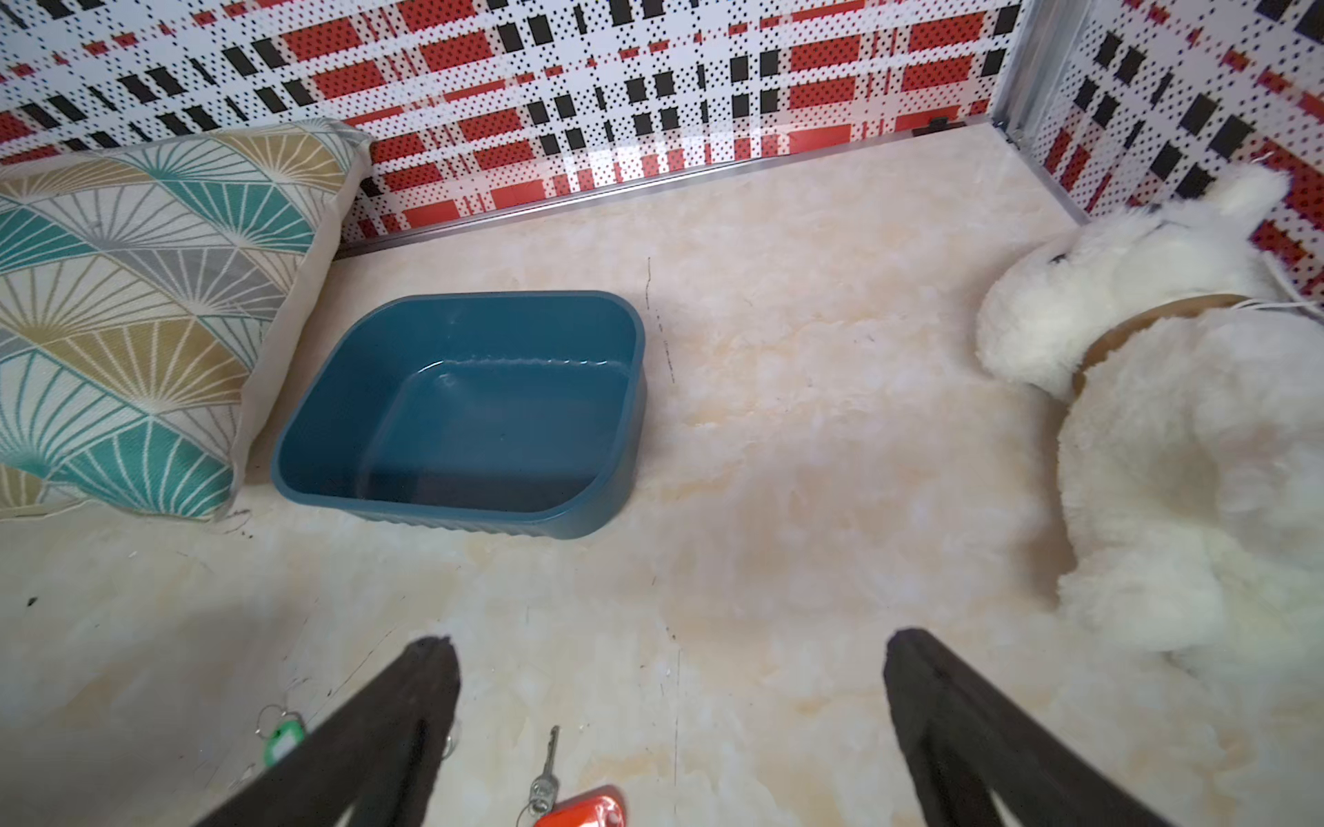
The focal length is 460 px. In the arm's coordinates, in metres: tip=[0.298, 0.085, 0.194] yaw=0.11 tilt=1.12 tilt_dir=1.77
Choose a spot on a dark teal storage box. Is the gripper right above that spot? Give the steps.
Dark teal storage box: pixel (466, 417)
Going straight down, the gripper lands at: (727, 740)
Offset right in the picture ≈ -0.198 m
Offset up in the picture ≈ 0.203 m
Picture right, in the arm's axes = (cos(yaw), sin(yaw)) = (cos(0.11), sin(0.11)) = (0.994, 0.110)
Picture up, in the arm's axes = (-sin(yaw), cos(yaw)) = (-0.110, 0.994)
Move = offset right · picture right + offset up · picture up = -0.198 · (0.994, 0.110) + 0.203 · (-0.110, 0.994) = (-0.219, 0.180) m
Goal = tip + move = (0.298, 0.085) + (-0.219, 0.180) = (0.079, 0.265) m
Distance to move = √((-0.219)² + 0.180²) = 0.283 m
Lined up (within 0.02 m)? 0.283 ≥ 0.02, so no
